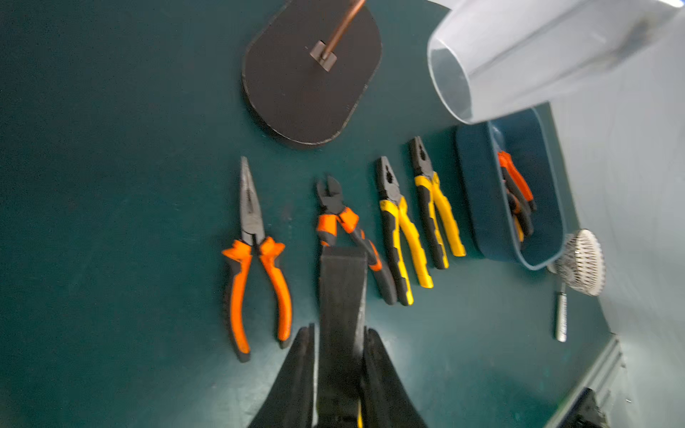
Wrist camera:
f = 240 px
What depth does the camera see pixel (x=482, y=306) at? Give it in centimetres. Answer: Close to 37.5 centimetres.
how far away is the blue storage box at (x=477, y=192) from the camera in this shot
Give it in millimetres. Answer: 365 millimetres from the camera.
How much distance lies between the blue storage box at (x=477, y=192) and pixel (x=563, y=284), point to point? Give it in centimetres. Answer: Around 32.5 centimetres, point to point.
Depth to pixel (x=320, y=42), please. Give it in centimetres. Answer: Pixel (x=320, y=42) sits about 27.3 centimetres away.
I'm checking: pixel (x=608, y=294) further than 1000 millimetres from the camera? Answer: nope
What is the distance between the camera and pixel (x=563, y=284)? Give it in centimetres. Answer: Depth: 48.9 centimetres.
